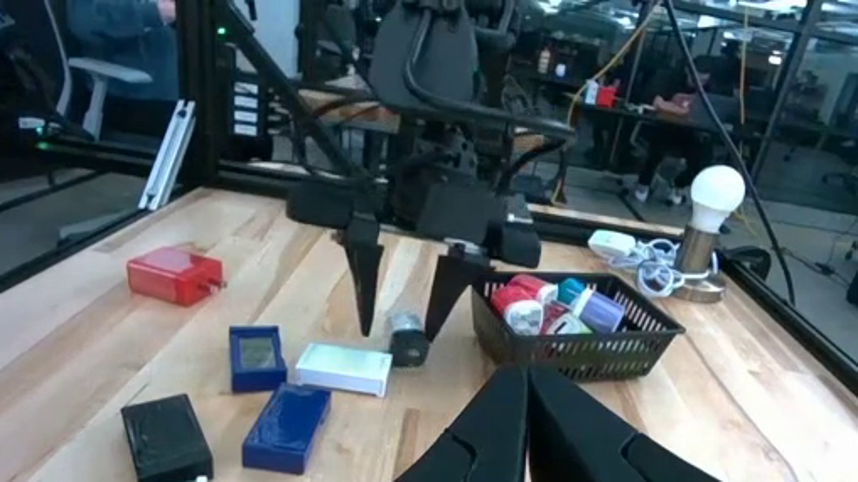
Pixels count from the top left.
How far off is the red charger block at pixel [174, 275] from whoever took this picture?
Maybe 17.2 inches.
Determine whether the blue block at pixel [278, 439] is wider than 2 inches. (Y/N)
N
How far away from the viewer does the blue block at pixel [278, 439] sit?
12.1 inches or so.
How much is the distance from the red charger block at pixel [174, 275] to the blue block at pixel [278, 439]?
About 8.3 inches, straight-line.
